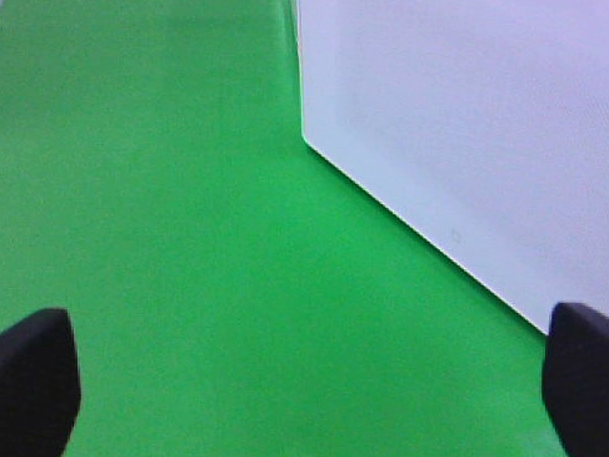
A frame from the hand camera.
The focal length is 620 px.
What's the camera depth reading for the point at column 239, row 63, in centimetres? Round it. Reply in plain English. The depth of the point at column 239, row 63 is 65 cm.
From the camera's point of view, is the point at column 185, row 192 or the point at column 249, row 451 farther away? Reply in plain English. Depth comparison of the point at column 249, row 451 and the point at column 185, row 192: the farther is the point at column 185, row 192.
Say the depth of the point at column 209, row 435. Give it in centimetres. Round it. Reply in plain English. Along the camera's viewing axis, the point at column 209, row 435 is 40 cm out.
